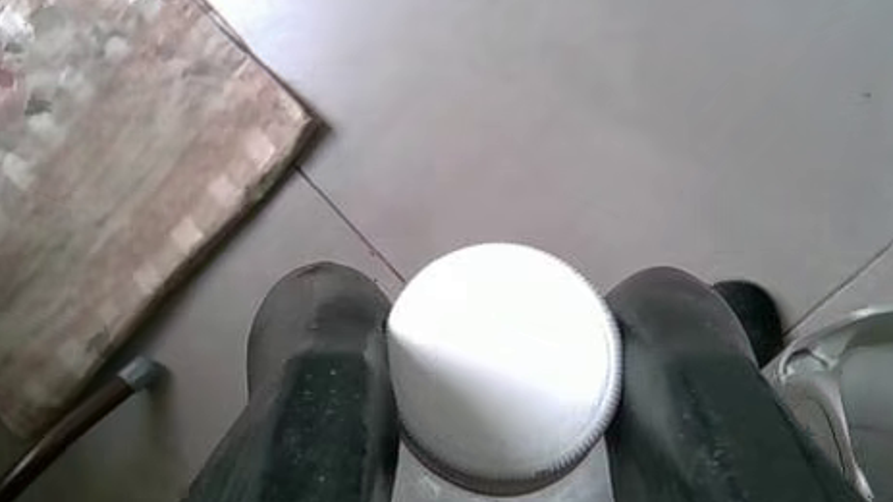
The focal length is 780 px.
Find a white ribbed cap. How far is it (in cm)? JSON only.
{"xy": [502, 338], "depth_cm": 8.4}
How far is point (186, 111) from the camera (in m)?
0.688
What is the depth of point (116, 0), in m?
0.695
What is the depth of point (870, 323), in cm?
31.8
